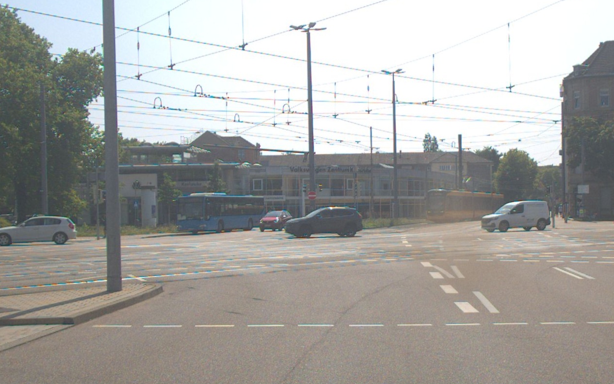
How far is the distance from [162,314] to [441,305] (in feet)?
15.1

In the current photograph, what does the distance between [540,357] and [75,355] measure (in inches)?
196

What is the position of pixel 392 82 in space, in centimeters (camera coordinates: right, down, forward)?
(834, -1014, 7692)

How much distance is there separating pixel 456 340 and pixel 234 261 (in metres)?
15.2

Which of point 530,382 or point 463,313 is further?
point 463,313

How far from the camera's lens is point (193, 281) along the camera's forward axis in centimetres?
1757

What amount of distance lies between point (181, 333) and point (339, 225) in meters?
36.0

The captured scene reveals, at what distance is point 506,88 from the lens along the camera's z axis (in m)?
28.7

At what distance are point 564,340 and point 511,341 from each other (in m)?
0.70

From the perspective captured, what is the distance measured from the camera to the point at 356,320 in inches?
455

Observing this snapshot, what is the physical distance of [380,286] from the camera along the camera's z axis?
1628 centimetres

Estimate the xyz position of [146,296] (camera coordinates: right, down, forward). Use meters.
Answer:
(-2.77, 1.72, 13.89)

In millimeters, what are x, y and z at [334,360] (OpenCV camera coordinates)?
(291, 1690, 8290)

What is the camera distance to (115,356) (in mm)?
8621

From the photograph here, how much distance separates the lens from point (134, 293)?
14.0 m

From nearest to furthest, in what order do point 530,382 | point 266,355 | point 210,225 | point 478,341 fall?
point 530,382 → point 266,355 → point 478,341 → point 210,225

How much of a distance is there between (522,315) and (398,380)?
5.40m

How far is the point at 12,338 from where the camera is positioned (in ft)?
31.8

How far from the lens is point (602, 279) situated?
17502 mm

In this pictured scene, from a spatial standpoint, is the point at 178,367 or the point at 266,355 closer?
the point at 178,367

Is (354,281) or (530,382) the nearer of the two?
(530,382)

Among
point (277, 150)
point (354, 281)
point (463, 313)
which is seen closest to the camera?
point (463, 313)

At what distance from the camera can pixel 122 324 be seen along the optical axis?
36.2ft
